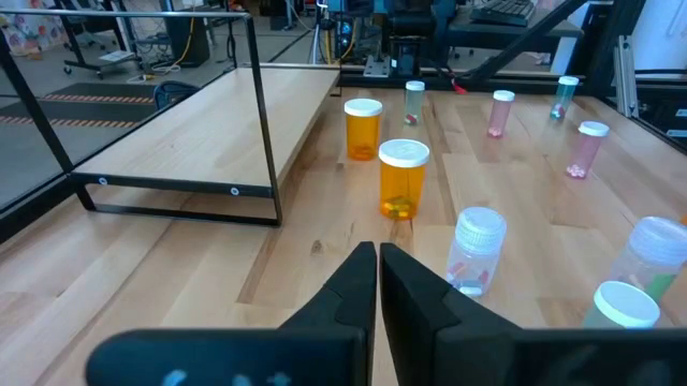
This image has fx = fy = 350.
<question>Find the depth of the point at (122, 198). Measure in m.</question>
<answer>0.330 metres</answer>
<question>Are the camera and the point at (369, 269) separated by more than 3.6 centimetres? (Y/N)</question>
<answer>Y</answer>
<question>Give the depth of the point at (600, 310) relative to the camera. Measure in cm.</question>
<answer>18.2 centimetres</answer>
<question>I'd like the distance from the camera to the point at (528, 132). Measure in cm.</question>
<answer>45.3 centimetres</answer>
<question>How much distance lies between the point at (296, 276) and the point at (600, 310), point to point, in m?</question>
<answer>0.189 metres</answer>
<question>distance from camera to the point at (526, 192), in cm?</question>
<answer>34.2 centimetres</answer>
